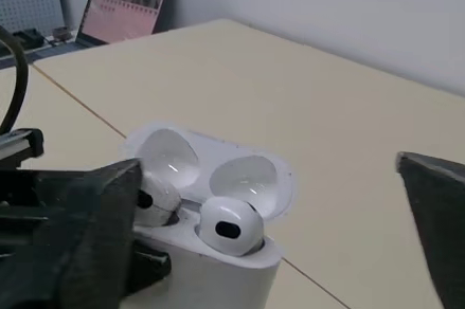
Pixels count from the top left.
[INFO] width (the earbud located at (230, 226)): 1.6 centimeters
